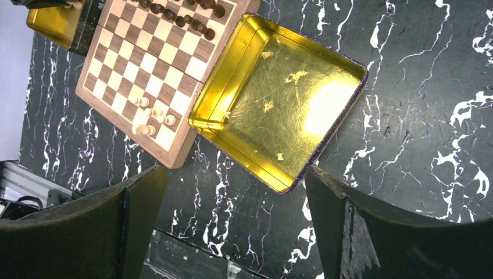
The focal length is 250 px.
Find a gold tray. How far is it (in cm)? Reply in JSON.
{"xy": [283, 88], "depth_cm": 34.3}
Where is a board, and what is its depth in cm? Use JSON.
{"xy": [151, 59], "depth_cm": 41.3}
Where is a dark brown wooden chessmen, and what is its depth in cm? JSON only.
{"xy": [220, 15], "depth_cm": 35.9}
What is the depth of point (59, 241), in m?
0.064
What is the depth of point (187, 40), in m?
0.384
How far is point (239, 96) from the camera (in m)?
0.371
